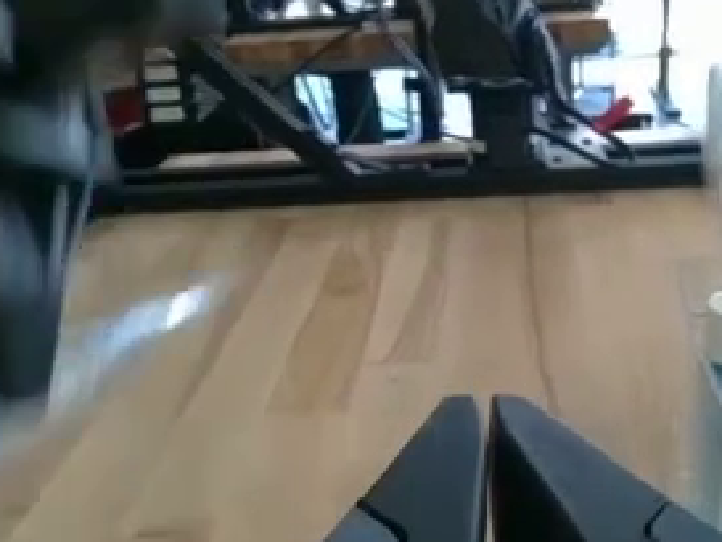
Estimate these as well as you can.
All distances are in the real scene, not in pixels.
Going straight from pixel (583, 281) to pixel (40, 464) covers 333 millimetres.
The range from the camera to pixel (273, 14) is 1942 millimetres.
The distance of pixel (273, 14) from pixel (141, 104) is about 352 millimetres.
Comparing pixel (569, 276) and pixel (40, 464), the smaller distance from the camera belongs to pixel (40, 464).
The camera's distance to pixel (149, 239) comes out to 707 millimetres.
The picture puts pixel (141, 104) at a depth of 1908 millimetres.
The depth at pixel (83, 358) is 519 millimetres.
